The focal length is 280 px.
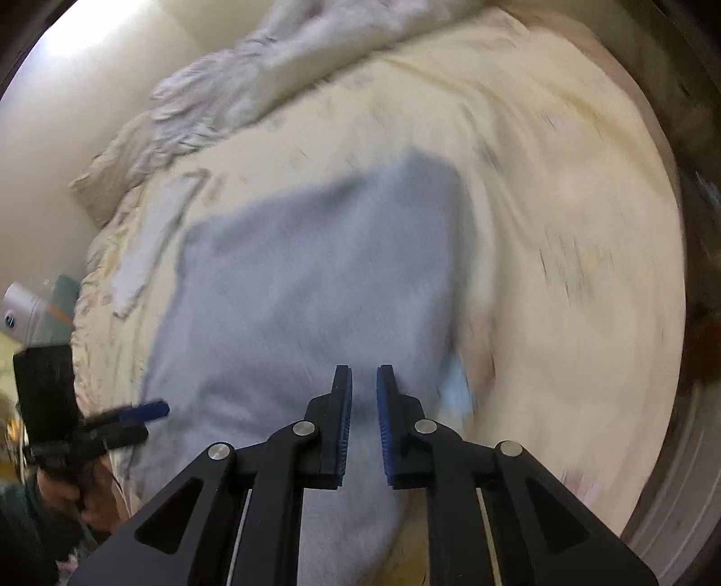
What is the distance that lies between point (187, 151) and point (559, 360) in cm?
106.0

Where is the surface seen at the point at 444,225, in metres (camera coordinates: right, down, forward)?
(0.051, -0.045, 0.161)

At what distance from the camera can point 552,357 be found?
0.120 metres

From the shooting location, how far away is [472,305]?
0.451ft

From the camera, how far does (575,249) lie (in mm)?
131

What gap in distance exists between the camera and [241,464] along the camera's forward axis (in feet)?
0.213

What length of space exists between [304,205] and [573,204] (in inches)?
8.21

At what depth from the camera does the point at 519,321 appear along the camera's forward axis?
136 mm

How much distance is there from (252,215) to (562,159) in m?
0.282

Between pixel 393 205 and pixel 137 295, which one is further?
pixel 137 295

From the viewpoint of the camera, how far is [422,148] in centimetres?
20.9

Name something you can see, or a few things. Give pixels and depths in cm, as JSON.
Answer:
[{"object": "small white cloth", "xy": [144, 252], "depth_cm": 50.2}, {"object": "cream bed", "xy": [563, 225], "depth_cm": 13.8}, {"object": "light blue cloth", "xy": [315, 280], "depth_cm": 18.9}]

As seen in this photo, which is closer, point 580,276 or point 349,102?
point 580,276

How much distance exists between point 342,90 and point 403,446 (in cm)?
47.4

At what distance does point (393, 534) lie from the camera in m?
0.101

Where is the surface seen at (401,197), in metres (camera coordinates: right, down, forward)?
(0.028, -0.071, 0.183)

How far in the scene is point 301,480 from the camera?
64 mm

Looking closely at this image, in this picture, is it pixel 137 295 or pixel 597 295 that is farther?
pixel 137 295
